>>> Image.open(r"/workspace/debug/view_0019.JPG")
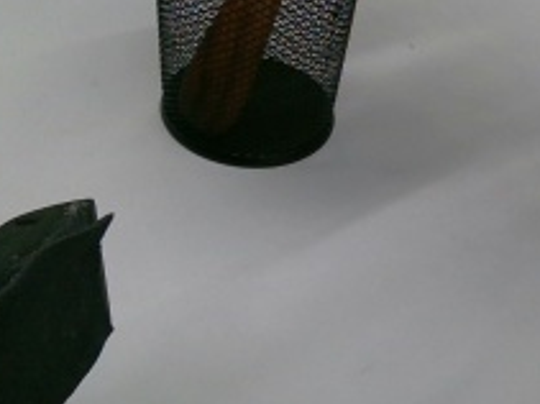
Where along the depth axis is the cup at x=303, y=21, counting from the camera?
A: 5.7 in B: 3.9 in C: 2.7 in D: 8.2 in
D

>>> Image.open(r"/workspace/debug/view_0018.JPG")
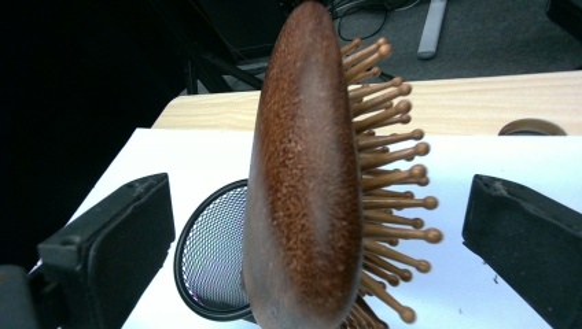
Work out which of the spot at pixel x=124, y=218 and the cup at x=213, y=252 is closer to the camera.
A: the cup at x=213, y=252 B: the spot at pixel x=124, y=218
B

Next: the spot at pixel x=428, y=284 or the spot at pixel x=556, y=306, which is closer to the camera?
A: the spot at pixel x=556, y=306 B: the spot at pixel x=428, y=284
A

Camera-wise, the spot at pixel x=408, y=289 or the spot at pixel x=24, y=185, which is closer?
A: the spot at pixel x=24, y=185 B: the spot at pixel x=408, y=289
B

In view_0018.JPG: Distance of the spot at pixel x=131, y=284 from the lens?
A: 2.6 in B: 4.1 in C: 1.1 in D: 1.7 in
A

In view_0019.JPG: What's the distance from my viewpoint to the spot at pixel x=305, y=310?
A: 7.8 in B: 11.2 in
A

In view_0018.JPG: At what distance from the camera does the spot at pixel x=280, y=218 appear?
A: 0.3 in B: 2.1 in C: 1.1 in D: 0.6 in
B

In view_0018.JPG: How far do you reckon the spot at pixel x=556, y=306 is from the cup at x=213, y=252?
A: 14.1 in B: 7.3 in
B

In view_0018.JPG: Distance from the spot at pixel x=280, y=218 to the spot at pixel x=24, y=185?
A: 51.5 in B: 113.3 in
A

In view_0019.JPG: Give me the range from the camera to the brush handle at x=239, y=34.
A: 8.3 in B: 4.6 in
A

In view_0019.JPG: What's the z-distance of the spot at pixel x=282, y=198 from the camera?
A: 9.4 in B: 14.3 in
A

